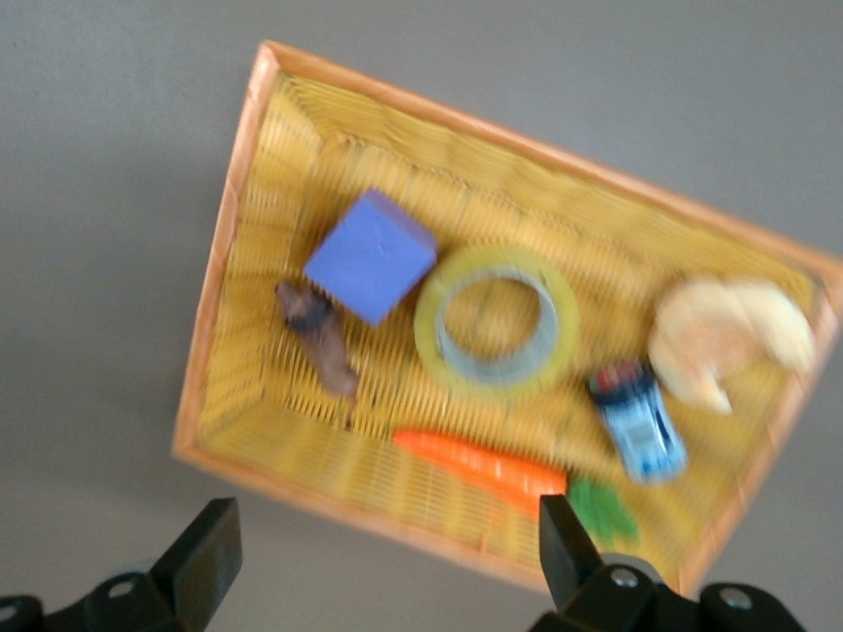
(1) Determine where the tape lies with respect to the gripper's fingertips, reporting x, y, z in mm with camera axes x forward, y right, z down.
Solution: (196, 86, -24)
